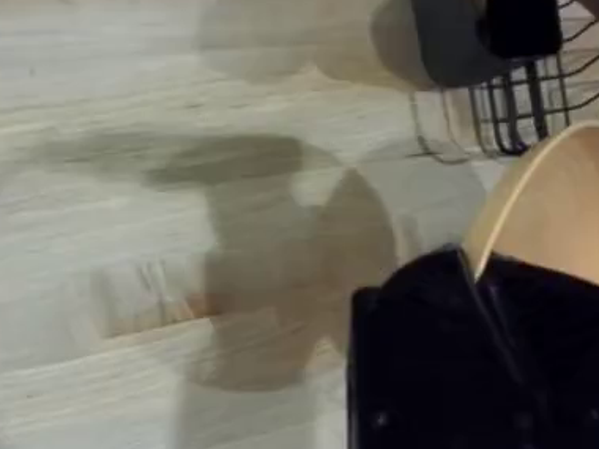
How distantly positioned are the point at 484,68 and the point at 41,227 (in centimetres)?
29.9

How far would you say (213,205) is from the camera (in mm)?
407

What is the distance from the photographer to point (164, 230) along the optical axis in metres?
0.399

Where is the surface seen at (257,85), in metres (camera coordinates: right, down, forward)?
(-0.030, -0.100, 0.417)

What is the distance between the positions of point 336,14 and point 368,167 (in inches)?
4.59

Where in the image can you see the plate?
(555, 216)

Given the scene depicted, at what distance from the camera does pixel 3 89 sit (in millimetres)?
378

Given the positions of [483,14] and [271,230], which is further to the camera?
[271,230]

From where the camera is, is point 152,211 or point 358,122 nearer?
point 152,211

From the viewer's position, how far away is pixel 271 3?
16.53 inches

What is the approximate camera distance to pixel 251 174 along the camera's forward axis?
16.31 inches

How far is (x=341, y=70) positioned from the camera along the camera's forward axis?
0.432 m

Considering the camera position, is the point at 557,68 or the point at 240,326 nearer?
the point at 240,326

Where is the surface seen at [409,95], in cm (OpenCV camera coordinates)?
(8.6, -10.1, 44.4)

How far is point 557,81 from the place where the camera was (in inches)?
18.75

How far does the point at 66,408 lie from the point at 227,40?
27.1 cm

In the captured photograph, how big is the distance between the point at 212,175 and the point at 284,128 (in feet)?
0.207

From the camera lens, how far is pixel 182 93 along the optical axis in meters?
0.404
